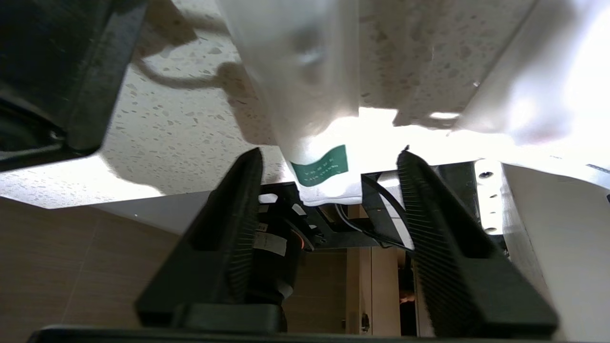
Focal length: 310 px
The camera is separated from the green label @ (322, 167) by 15.1 centimeters.
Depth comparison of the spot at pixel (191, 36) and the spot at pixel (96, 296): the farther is the spot at pixel (96, 296).
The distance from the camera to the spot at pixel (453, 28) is 8.8 centimeters.
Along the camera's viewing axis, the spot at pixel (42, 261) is 105.4 centimeters out.
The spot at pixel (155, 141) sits 16.5 centimeters from the camera.
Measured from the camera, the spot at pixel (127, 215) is 129.4 centimeters away.
